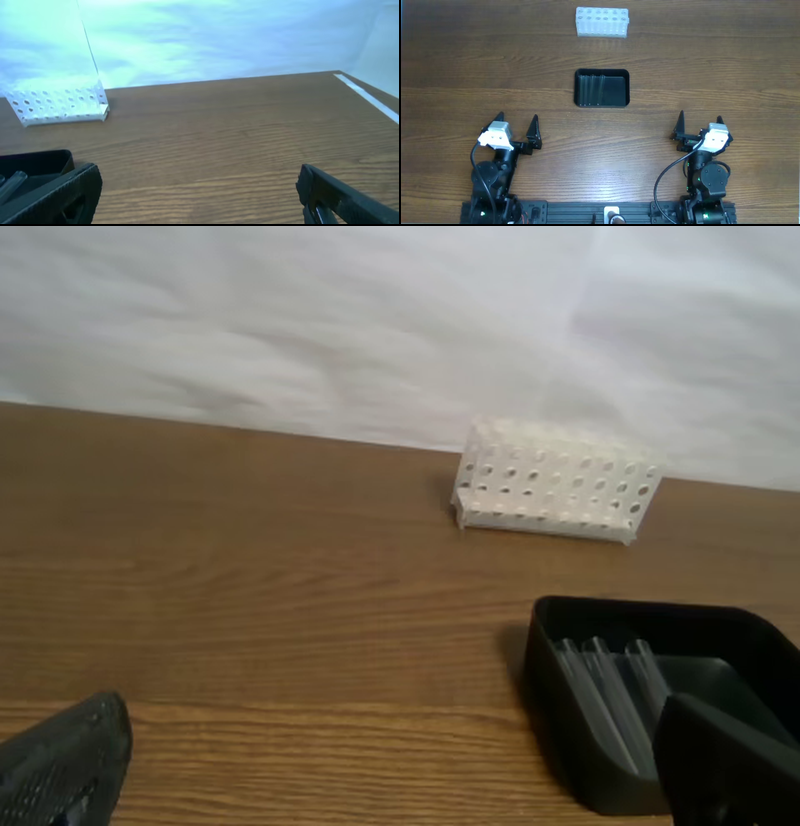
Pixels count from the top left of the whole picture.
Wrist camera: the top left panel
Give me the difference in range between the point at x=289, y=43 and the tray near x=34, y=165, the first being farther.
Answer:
about 29.8 centimeters
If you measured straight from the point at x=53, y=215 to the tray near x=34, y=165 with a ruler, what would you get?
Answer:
about 32.6 centimeters
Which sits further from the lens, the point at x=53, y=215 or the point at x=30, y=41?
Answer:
the point at x=30, y=41
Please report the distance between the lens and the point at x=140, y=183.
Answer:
about 31.1 centimeters
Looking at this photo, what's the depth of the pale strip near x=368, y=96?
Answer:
about 52.4 centimeters
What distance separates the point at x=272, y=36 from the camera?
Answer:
about 59.3 centimeters
